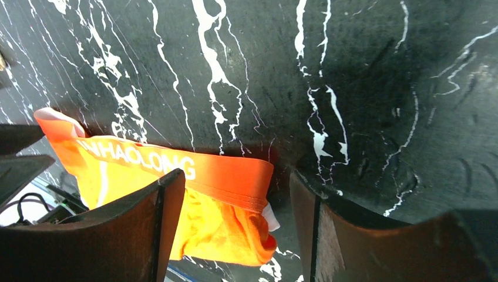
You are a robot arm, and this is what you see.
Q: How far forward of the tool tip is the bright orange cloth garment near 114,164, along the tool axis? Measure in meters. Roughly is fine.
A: 0.07 meters
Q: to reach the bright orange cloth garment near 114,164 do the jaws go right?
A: no
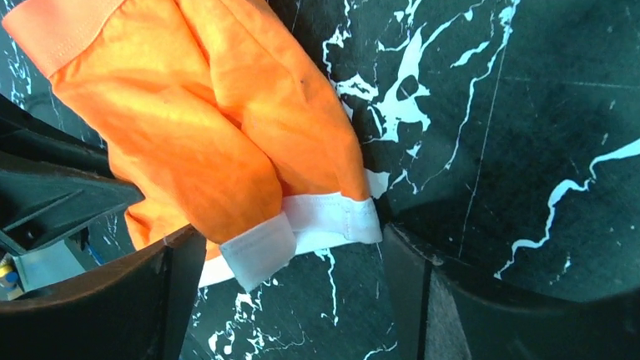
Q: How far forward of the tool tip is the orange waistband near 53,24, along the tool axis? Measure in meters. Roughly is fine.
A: 0.09 meters
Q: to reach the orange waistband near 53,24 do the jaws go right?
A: no
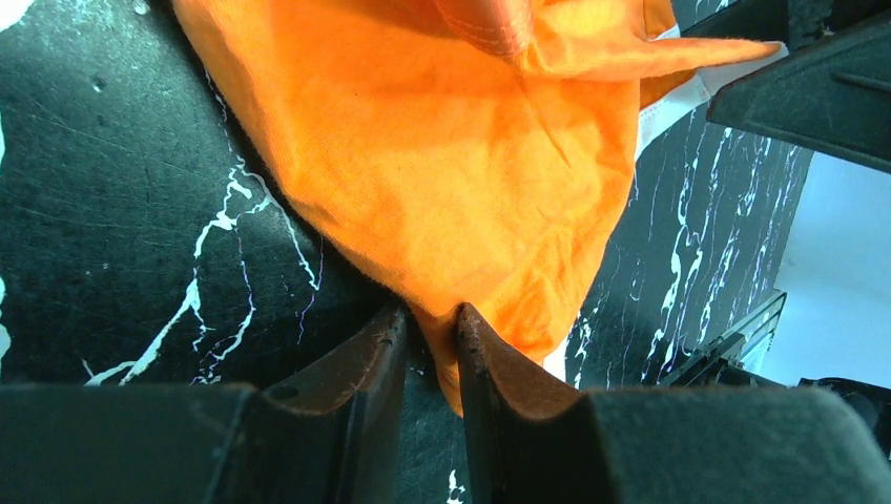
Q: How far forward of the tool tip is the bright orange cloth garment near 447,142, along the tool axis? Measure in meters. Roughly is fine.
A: 0.03 meters
